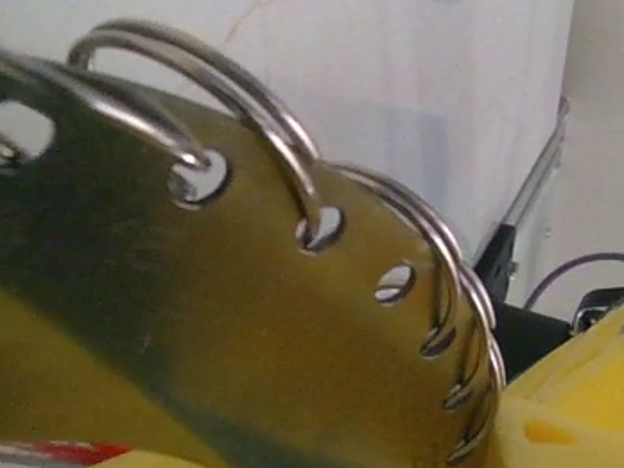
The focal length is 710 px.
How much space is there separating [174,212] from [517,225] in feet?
1.702

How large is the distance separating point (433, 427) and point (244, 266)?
0.114 ft

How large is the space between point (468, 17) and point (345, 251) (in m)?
0.275

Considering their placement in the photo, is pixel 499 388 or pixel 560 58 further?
pixel 560 58

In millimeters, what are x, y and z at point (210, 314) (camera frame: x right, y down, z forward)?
(-9, 7, 63)

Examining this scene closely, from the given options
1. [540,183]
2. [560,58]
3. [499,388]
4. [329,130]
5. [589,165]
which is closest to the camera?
[499,388]

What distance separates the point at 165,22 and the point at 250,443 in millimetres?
96

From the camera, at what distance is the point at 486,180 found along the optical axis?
42.5 cm

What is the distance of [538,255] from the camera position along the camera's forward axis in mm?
703

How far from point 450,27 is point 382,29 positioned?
0.074 meters

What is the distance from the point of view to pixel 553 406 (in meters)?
0.101

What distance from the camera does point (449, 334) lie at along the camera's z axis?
0.076 m

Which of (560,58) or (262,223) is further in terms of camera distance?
(560,58)

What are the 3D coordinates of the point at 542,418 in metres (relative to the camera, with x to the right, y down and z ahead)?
(0.027, 0.022, 0.083)

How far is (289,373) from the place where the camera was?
2.72 inches

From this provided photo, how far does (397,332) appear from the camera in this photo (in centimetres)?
7.3

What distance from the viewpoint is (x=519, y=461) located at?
0.073 m

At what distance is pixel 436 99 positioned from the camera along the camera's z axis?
0.301 metres

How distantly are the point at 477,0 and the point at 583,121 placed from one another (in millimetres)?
384

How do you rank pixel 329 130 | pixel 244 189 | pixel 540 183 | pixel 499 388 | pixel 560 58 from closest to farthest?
1. pixel 244 189
2. pixel 499 388
3. pixel 329 130
4. pixel 560 58
5. pixel 540 183

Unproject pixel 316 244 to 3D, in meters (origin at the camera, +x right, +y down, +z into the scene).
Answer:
(0.001, 0.001, 0.064)

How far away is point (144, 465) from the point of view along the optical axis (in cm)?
7.7

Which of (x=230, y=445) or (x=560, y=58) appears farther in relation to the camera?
(x=560, y=58)
